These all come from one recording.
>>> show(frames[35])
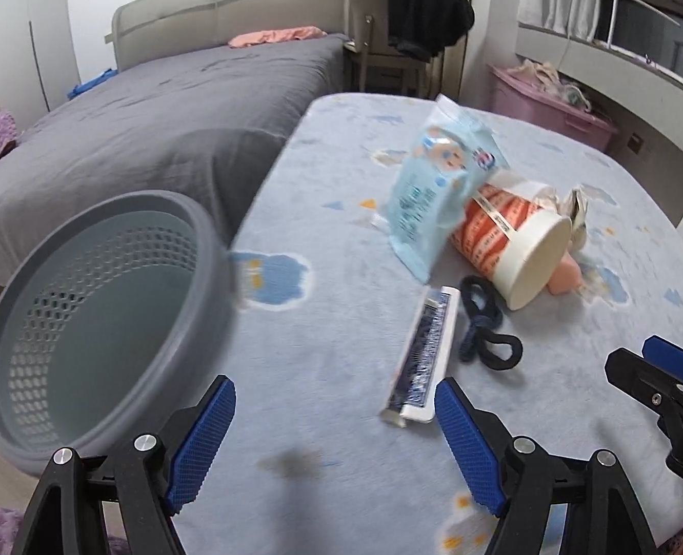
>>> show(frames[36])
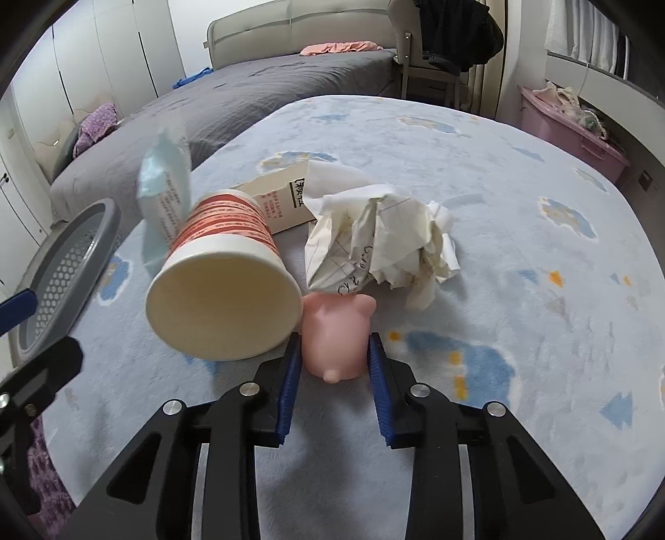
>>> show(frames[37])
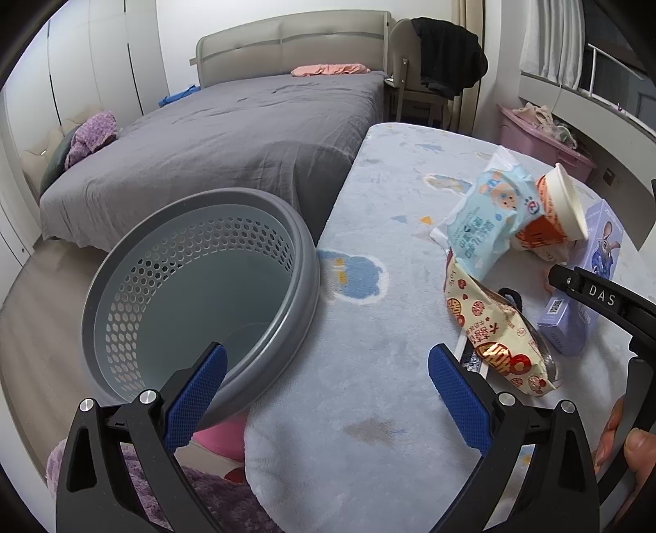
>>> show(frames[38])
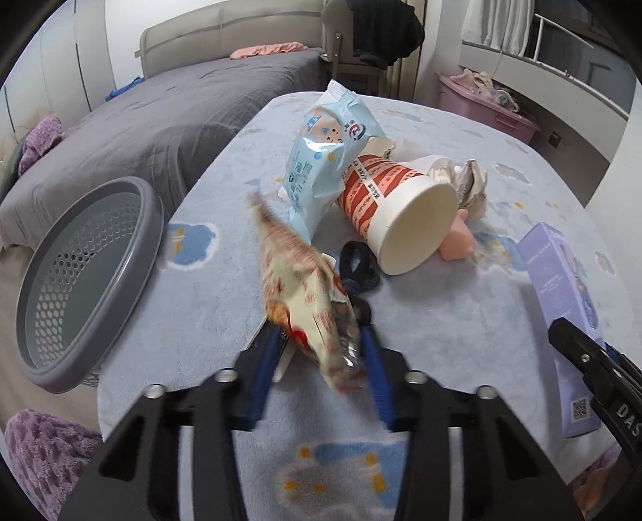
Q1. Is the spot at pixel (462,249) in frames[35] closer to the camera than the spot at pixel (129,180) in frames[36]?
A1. Yes

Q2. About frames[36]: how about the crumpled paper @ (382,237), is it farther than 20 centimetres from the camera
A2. No

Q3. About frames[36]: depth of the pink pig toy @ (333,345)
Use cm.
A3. 10.7 centimetres

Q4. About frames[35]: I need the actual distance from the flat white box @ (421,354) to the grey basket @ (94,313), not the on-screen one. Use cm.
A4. 36.1 centimetres

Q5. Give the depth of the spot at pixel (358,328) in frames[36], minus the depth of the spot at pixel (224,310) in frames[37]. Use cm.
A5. -28.1 centimetres

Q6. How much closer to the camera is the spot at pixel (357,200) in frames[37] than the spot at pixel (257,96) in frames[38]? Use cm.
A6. 13.5 centimetres

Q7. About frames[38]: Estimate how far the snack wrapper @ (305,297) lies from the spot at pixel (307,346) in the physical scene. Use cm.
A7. 2.3 centimetres

